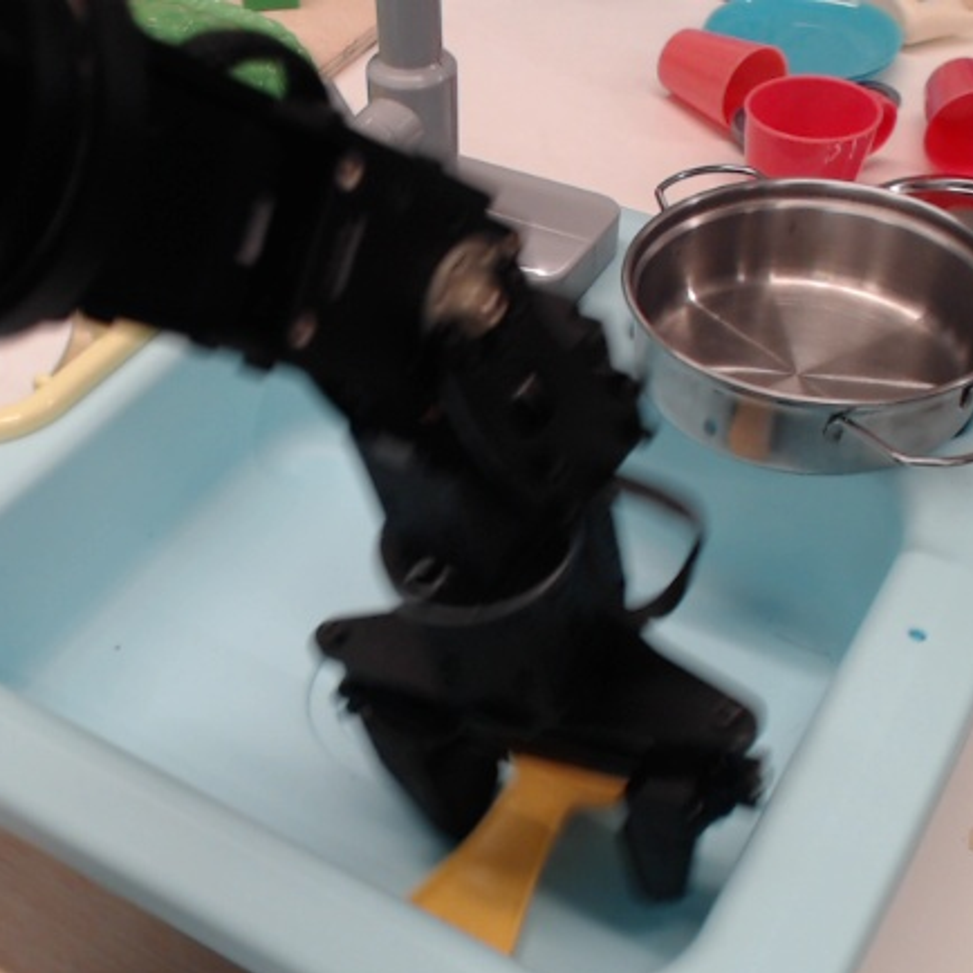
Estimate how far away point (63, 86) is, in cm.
14.8
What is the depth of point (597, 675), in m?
0.30
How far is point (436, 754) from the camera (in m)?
0.33
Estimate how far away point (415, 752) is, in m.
0.32
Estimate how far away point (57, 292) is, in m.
0.15
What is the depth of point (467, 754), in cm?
34.9
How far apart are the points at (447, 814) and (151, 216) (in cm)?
21.2
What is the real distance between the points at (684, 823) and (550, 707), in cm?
4.0
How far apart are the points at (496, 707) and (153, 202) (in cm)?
15.9
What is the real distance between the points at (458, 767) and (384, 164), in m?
0.19
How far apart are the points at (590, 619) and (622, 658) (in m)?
0.01
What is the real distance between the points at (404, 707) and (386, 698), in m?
0.005
